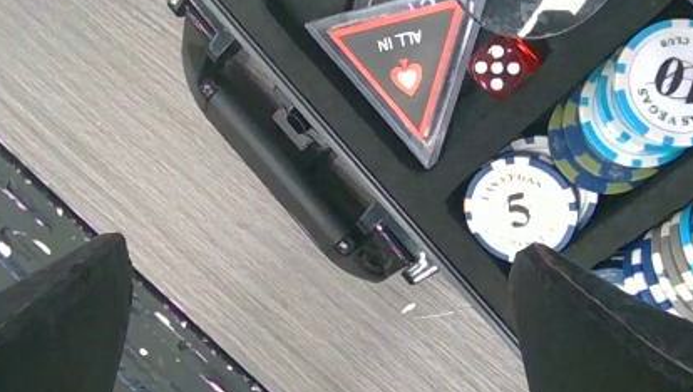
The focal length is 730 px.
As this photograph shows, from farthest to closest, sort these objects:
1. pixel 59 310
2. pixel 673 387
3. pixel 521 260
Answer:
1. pixel 521 260
2. pixel 59 310
3. pixel 673 387

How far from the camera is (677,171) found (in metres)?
0.232

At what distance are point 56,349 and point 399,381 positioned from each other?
0.882 ft

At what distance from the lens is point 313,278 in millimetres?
364

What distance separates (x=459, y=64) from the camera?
254mm

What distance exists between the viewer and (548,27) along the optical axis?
230 mm

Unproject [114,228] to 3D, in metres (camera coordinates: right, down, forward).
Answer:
(-0.131, 0.018, 0.408)

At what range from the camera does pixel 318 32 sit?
27.3cm

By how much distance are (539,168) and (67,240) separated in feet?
0.953

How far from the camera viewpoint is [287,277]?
1.212 feet

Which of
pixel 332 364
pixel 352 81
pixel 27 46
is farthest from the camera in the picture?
pixel 27 46

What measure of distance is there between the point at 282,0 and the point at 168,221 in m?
0.160

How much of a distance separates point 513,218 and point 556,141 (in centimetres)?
3.2

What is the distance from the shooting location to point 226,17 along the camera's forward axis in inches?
11.12

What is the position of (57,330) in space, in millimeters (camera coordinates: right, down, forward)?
(-44, 20, 110)

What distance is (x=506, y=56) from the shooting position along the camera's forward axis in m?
0.240

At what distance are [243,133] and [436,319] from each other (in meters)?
0.124

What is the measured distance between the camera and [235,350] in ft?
1.298

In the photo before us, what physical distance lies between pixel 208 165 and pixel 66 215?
10.9 centimetres

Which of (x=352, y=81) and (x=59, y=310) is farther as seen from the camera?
(x=352, y=81)

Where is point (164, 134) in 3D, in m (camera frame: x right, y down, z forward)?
(-0.095, -0.032, 0.376)

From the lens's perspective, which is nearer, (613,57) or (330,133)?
(613,57)
